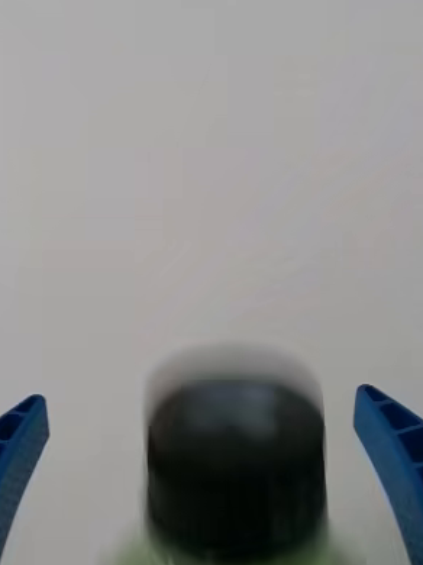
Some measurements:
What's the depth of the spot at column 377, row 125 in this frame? ~24.5 cm.
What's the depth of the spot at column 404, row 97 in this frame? ~24.1 cm.
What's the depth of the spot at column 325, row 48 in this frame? ~24.5 cm.
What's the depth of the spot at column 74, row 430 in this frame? ~31.1 cm.
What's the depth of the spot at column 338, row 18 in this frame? ~24.1 cm.
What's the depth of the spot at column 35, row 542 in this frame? ~33.4 cm.
